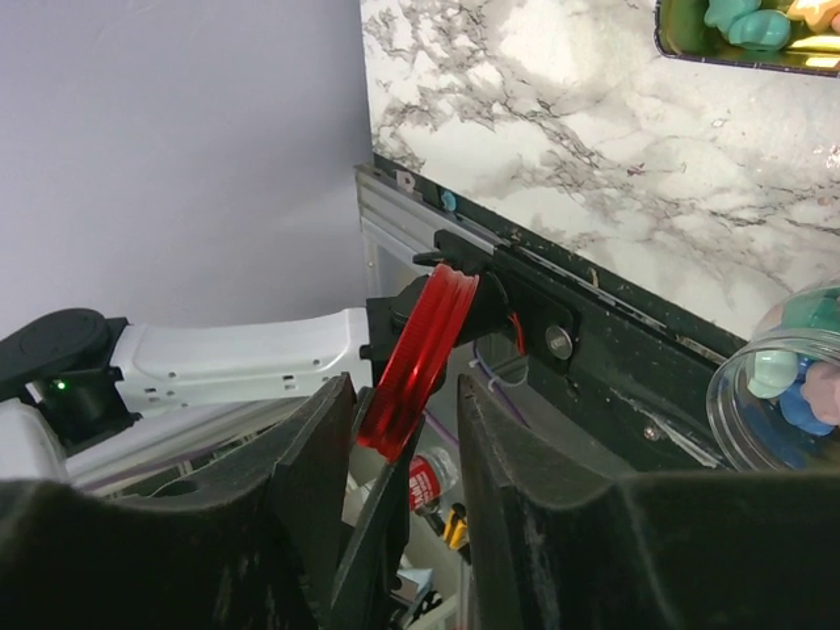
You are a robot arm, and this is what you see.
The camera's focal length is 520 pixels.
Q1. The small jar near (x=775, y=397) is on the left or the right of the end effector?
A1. right

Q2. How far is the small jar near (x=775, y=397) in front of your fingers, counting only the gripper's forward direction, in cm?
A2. 2.5

